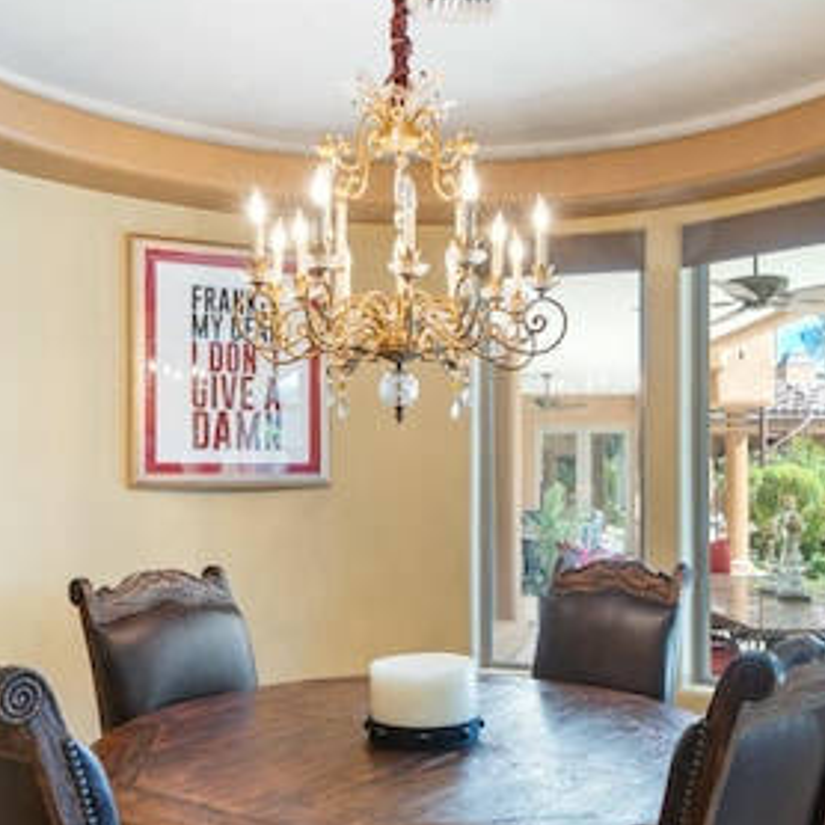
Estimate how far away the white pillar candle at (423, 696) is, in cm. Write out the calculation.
Endpoints: (368, 691), (478, 691)
True span ≈ 23.7 cm
Apparent span = 478 - 368 = 110 px
Focal length ≈ 1050 px
Distance from the camera = focal length · true span / apparent span = 1050 · 23.7 / 110 = 226.2 cm
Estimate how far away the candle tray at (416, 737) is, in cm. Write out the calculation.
Endpoints: (366, 736), (480, 735)
True span ≈ 24.3 cm
Apparent span = √((480 - 366)² + (736 - 735)²) = 114 px
Distance from the camera = focal length · true span / apparent span = 1050 · 24.3 / 114 = 223.8 cm
